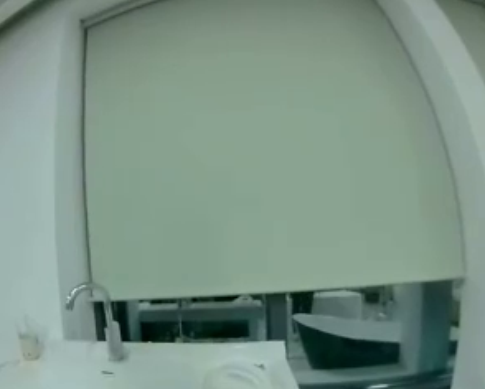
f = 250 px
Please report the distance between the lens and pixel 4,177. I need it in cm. It's roughly 80.3 cm from the lens.
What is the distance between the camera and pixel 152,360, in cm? The camera is 57.3 cm from pixel 152,360.
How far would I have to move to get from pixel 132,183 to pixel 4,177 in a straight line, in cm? Approximately 61.0 cm.
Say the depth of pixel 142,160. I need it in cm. 99.7 cm, roughly.
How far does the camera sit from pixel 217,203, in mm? Roughly 945 mm.
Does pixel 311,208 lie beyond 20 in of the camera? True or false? True
